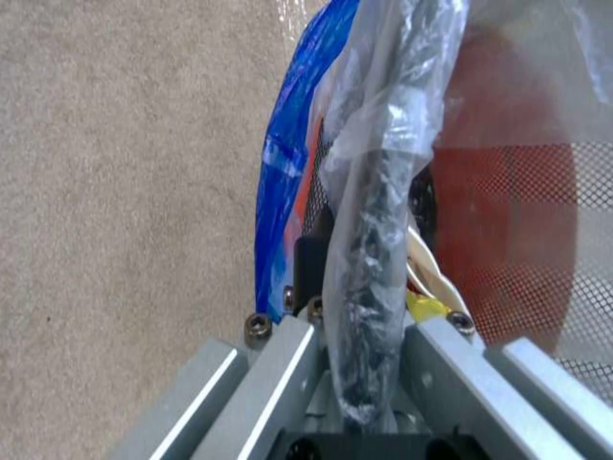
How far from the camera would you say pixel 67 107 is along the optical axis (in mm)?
318

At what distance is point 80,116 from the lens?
321 millimetres

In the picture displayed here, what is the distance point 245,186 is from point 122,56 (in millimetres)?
170

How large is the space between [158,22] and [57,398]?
1.036 feet

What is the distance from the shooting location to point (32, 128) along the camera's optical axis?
30.5cm

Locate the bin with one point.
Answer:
(510,210)

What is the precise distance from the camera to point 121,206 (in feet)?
1.086

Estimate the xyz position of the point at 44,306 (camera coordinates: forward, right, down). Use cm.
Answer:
(29.9, -25.3, 5.5)

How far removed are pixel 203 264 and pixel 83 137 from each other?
0.516 ft

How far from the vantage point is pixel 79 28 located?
12.85 inches

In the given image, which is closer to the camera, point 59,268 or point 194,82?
point 59,268

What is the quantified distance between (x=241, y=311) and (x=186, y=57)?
9.29 inches

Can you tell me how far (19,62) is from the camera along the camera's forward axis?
30.5 cm

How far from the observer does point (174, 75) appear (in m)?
0.361

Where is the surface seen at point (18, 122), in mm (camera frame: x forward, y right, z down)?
(302, -280, -79)

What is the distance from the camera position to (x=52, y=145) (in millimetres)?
310

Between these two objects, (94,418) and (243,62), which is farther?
(243,62)
